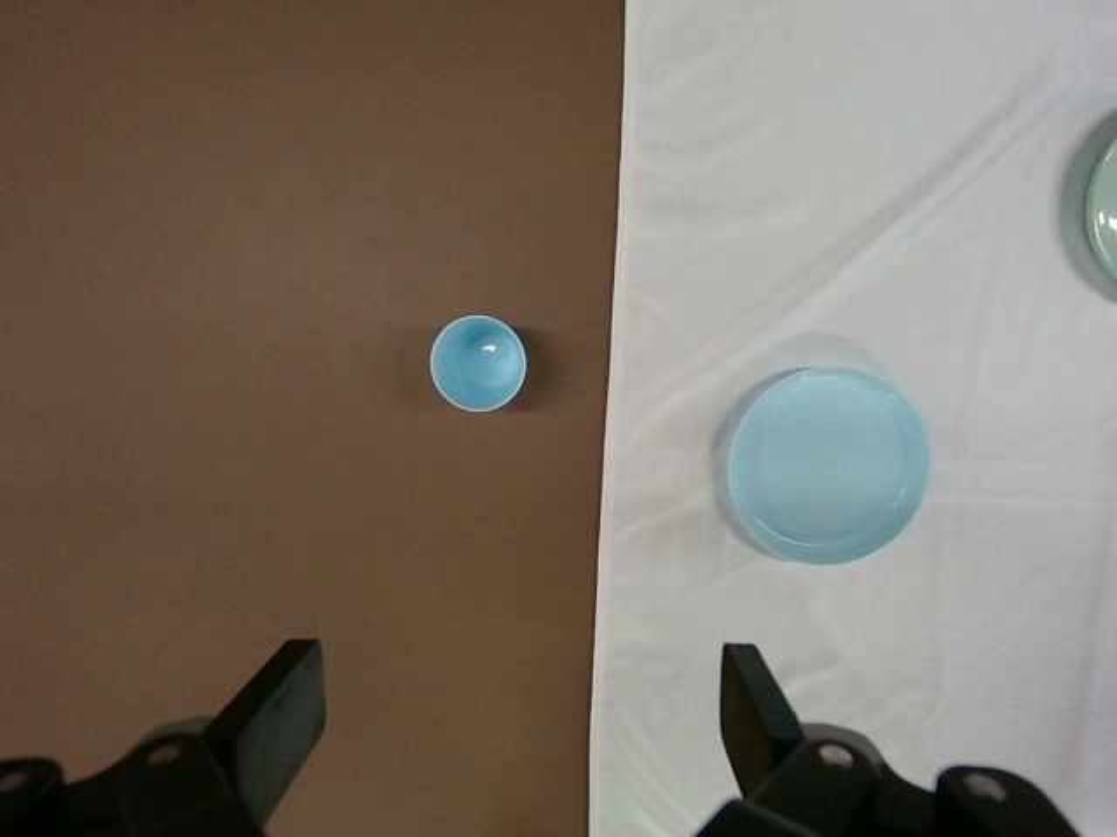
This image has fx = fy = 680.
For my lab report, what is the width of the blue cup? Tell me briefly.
Roughly 87 mm.
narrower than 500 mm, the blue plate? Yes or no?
yes
